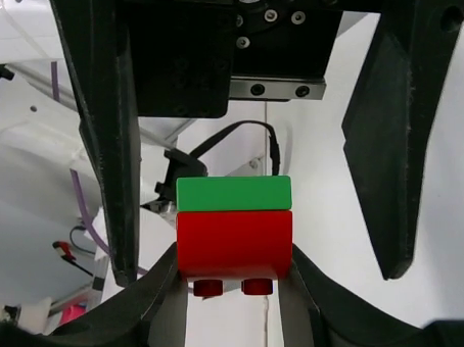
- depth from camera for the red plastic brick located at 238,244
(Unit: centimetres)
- 10.9 cm
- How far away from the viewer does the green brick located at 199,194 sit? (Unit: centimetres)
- 10.9 cm
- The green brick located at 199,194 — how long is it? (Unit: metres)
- 0.031 m
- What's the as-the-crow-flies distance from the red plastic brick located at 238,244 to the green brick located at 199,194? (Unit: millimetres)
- 17 mm
